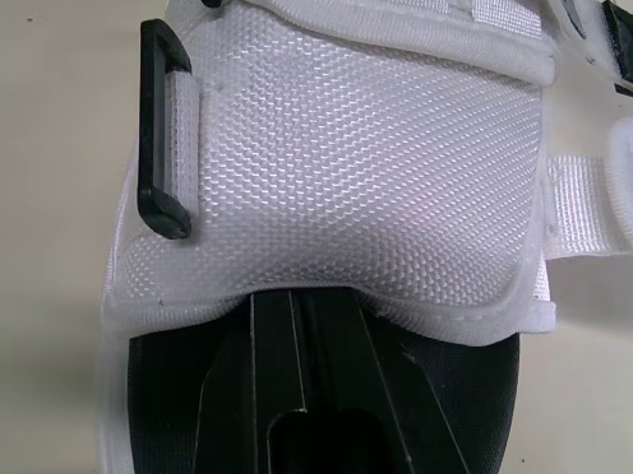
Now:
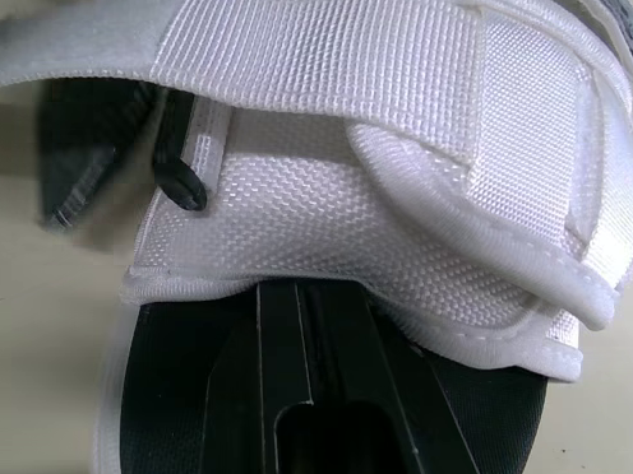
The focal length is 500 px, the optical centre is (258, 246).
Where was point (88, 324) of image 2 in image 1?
[70, 321]
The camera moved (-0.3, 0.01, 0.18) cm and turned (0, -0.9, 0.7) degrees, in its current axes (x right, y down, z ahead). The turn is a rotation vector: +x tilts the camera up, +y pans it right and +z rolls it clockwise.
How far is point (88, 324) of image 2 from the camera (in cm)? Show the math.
Match in image 1: (70, 321)
Lens distortion: small
Corrected for the turn = (70, 321) rotated by (0, 0.9, -0.7) degrees = (80, 323)
Disparity in x = 80 - 88 = -8 px, too small to triangulate
Depth by eye ≈ 12.8 cm
